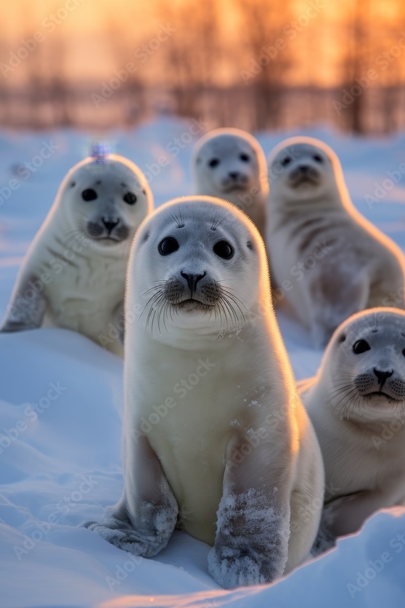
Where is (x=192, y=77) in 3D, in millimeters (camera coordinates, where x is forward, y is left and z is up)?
(22661, 266, 6141)

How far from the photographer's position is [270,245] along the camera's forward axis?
20.9ft

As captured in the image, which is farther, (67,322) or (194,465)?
(67,322)

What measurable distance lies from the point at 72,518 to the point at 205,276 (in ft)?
3.30

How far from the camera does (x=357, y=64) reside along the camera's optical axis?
66.2 feet

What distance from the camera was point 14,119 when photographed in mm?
28811

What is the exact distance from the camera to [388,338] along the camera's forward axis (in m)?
3.23

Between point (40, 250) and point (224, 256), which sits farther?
point (40, 250)

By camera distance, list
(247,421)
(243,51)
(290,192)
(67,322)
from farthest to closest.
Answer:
(243,51), (290,192), (67,322), (247,421)

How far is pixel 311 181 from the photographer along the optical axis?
6121mm

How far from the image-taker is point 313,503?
2.74 meters

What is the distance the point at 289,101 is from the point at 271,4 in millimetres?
3124

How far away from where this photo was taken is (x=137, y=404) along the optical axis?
2.61 m

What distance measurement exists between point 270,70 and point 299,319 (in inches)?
631

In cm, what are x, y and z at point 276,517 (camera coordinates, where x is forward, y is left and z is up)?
(246, -22, -63)

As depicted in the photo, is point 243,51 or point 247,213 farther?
point 243,51

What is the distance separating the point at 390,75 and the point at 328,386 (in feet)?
64.2

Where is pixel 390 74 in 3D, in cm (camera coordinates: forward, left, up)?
(2145, -484, 589)

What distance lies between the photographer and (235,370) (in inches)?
99.7

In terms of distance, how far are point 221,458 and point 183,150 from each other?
1425 centimetres

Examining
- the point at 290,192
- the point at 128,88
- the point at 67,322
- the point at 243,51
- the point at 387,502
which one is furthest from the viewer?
the point at 128,88

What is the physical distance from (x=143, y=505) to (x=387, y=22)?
18620mm

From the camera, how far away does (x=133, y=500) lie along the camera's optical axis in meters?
2.63
